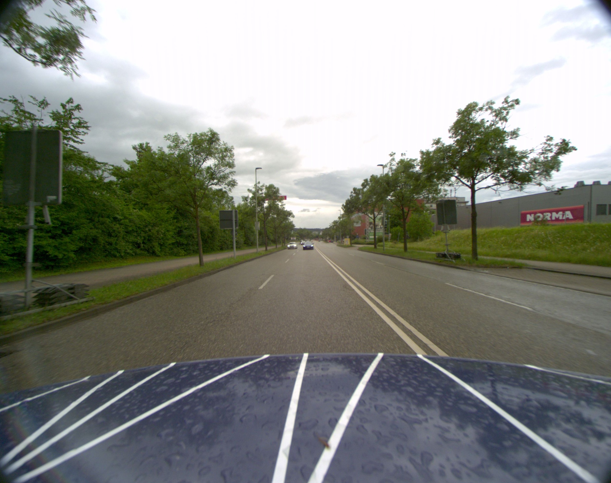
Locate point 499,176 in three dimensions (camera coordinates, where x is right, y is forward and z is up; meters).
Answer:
(9.88, 11.25, 3.29)

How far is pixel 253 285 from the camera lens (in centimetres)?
852

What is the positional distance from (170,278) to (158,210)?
45.8 ft

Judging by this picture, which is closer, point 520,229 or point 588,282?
point 588,282

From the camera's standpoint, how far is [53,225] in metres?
11.6

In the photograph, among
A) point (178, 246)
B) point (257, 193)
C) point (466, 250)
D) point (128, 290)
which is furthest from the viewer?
point (257, 193)

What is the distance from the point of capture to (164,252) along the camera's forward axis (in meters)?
21.6

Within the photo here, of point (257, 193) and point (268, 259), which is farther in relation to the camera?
point (257, 193)

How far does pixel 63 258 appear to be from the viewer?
37.9ft

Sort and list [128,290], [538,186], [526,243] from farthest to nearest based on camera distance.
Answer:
[526,243]
[538,186]
[128,290]

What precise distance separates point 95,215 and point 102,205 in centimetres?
130

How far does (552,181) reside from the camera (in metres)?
9.87

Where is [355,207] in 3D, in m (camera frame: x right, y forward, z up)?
(6.77, 29.52, 4.51)

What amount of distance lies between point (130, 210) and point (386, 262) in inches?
812

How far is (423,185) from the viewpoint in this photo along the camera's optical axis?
13421 millimetres

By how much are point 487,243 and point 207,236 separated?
99.4 feet

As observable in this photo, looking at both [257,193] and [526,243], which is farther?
[257,193]

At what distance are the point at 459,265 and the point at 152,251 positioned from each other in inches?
931

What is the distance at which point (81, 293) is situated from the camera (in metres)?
5.48

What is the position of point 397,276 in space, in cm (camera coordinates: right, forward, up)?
(429, 1028, -161)

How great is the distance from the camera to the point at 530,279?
29.8 feet

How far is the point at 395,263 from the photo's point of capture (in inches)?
641

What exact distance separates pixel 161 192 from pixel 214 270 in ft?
16.9
